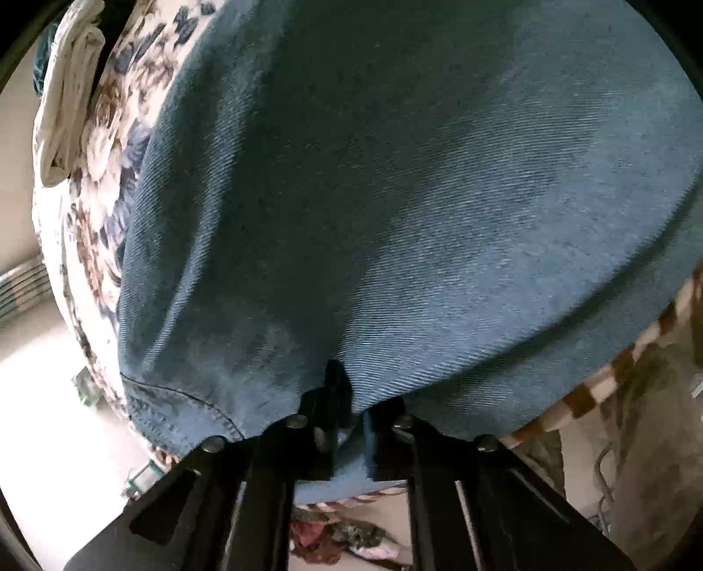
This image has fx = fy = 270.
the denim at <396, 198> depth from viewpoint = 7.2 centimetres
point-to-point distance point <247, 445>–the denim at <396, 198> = 8.5 centimetres
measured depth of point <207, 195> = 7.5 centimetres
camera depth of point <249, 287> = 9.4 centimetres
